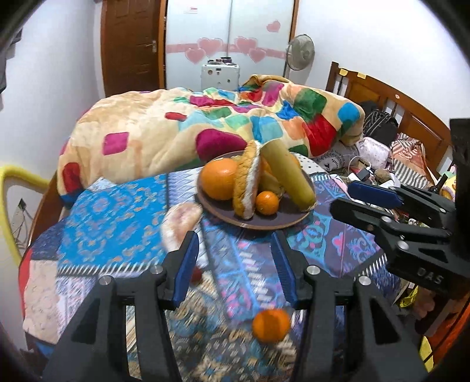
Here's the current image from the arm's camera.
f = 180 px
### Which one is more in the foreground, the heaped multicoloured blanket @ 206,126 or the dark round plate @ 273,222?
the dark round plate

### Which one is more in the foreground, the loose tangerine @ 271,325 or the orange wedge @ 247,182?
the loose tangerine

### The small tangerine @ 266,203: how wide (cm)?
3.3cm

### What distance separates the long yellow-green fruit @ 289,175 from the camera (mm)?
236mm

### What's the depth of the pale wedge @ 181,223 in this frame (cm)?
22.8cm

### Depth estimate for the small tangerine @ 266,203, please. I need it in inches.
9.4in

